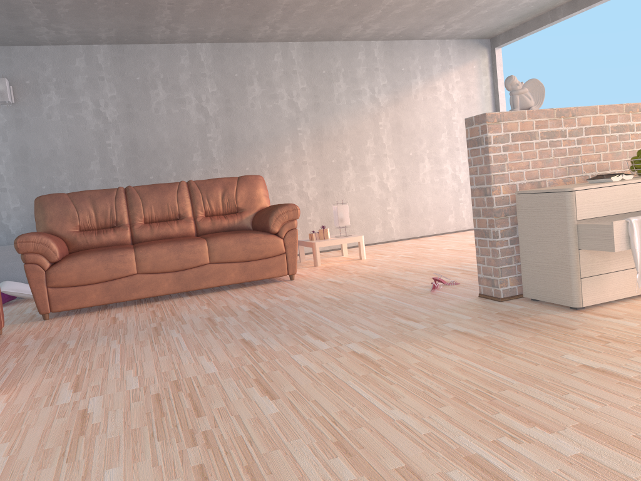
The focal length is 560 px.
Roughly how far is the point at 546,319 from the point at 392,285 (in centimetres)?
144

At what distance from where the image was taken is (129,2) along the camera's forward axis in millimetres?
4655

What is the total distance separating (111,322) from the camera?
3.77m

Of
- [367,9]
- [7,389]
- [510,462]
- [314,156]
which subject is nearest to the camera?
[510,462]

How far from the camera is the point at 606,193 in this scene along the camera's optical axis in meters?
2.77

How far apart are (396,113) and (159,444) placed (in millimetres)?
5800

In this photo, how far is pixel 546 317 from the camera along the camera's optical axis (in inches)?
106

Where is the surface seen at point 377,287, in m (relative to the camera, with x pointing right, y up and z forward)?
(0.41, -0.34, 4.00)

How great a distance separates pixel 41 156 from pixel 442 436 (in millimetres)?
5297

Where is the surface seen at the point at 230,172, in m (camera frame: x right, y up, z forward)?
(-1.02, 0.76, 6.24)

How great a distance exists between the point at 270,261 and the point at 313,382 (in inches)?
101

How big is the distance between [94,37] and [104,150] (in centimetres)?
111

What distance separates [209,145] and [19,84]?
76.0 inches

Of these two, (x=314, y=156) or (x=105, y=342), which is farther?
(x=314, y=156)

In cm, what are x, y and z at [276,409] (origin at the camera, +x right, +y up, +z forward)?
(-15, -58, 191)

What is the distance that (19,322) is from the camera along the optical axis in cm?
413

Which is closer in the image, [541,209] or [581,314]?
[581,314]

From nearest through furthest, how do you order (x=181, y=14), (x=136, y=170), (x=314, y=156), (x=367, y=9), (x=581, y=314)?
(x=581, y=314) < (x=181, y=14) < (x=367, y=9) < (x=136, y=170) < (x=314, y=156)

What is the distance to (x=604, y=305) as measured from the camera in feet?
9.20

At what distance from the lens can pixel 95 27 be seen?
5199 mm

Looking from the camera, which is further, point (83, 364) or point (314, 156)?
point (314, 156)

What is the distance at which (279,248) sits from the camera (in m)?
4.65

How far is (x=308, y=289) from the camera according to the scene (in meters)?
4.23
